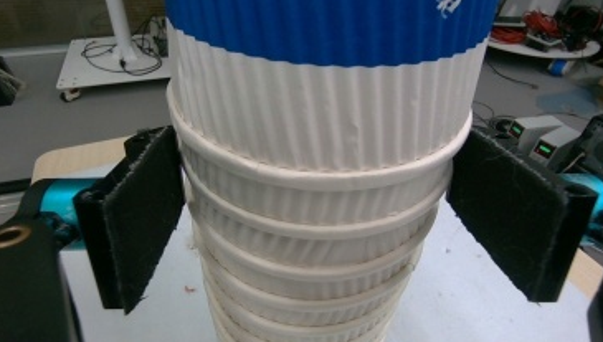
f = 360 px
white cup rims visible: yes
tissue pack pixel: no tissue pack in view
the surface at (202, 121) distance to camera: 7.5 cm
